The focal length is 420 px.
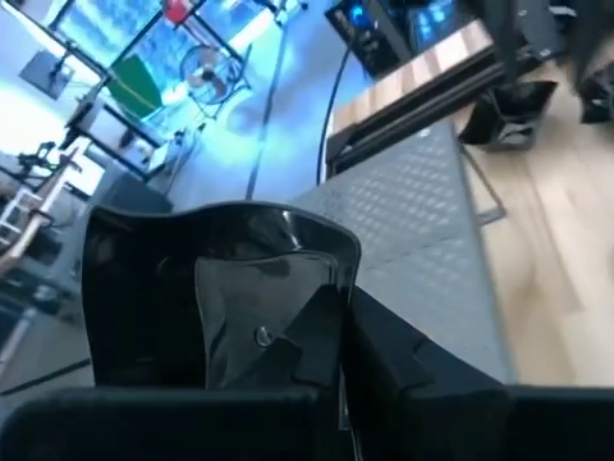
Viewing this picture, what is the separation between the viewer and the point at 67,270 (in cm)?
306.7

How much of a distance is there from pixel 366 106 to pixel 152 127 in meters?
4.125

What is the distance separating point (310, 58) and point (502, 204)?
3323 millimetres

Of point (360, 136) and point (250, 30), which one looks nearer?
point (360, 136)

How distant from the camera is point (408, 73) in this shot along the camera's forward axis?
688mm

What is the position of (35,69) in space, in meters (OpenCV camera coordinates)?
(-2.446, -1.444, 3.680)

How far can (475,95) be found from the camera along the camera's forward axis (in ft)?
1.792

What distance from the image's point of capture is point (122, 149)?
4.151 metres

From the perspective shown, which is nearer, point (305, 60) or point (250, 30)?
point (305, 60)

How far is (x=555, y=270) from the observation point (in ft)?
1.192

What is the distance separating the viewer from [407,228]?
1.044 ft

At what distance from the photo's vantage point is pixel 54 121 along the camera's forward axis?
153.06 inches

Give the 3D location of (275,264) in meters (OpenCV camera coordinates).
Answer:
(-0.010, 0.011, 0.133)

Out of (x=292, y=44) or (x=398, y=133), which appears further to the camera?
(x=292, y=44)

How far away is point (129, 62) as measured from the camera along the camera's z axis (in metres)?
4.055

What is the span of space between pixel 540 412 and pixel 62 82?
15.175 feet

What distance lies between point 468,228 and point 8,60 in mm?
4685
